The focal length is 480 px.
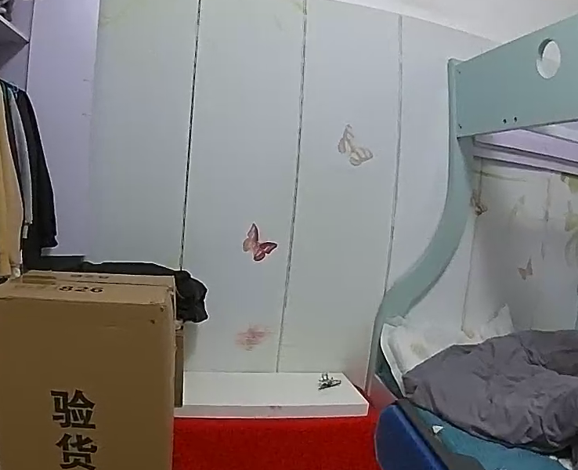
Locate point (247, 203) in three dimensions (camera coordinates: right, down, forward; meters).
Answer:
(-0.145, -0.113, 1.721)

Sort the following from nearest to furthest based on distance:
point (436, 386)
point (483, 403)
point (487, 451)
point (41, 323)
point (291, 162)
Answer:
point (41, 323), point (487, 451), point (483, 403), point (436, 386), point (291, 162)

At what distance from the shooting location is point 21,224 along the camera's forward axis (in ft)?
3.871

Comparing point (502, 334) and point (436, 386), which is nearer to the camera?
point (436, 386)

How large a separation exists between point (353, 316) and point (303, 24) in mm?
1112

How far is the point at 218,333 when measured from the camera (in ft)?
5.719

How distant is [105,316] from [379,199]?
116.8 centimetres

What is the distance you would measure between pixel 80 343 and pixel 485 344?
4.610 feet

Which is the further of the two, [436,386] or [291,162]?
[291,162]

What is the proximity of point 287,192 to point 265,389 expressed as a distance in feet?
2.299

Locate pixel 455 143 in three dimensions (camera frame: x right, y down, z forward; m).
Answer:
(0.674, -0.364, 1.834)

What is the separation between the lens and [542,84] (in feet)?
4.179

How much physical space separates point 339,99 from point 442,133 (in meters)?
0.446

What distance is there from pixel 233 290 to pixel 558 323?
1558mm

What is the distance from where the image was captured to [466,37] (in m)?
1.839

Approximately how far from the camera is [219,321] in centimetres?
174.0

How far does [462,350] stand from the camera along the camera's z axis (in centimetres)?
167.1

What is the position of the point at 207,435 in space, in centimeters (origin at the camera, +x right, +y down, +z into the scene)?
(-23.6, 61.7, 139.0)

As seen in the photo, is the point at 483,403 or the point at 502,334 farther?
the point at 502,334

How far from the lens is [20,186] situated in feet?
4.039

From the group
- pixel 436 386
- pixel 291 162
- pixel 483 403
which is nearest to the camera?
pixel 483 403

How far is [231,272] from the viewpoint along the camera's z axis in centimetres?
173.2

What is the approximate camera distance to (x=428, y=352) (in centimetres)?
170.1
